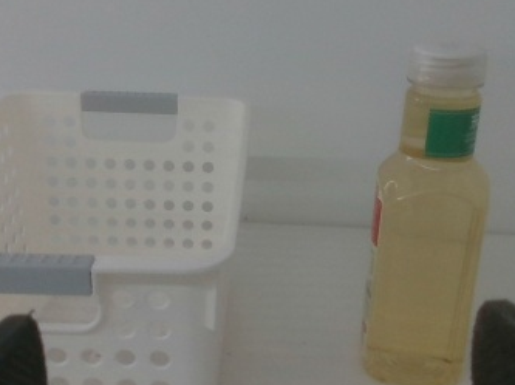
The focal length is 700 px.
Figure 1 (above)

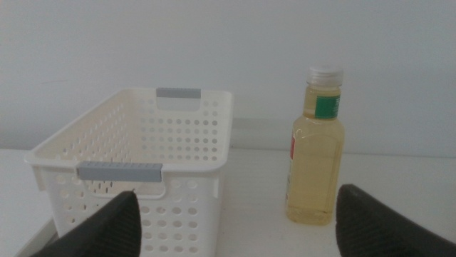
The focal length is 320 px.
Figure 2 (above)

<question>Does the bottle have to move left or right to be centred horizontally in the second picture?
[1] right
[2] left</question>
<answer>2</answer>
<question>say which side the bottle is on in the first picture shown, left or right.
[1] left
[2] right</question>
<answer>2</answer>
